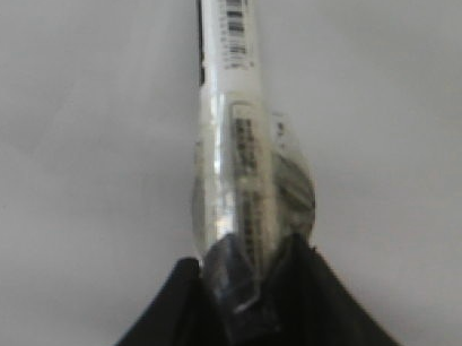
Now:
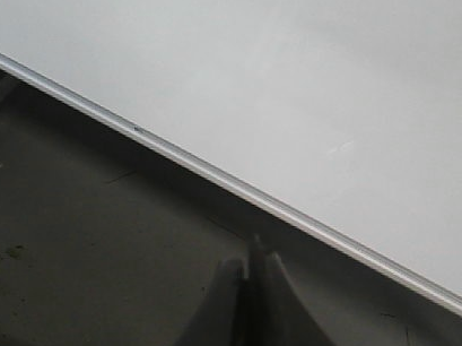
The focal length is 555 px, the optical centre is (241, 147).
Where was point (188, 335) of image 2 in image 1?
on the gripper
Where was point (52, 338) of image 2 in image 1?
out of view
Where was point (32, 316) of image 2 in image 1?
out of view
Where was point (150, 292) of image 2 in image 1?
out of view
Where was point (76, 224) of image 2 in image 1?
out of view
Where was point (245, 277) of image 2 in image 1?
on the gripper
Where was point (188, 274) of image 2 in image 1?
hidden
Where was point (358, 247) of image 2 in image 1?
out of view
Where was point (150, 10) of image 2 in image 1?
out of view
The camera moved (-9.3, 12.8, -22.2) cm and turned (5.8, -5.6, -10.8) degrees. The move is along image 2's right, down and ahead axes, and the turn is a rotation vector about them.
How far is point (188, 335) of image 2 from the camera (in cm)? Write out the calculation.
In image 1: it moves with the camera, so can't triangulate
Estimated depth ≈ 8.3 cm
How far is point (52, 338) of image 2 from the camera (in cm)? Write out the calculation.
In image 1: out of view, so can't triangulate
Estimated depth ≈ 113.0 cm
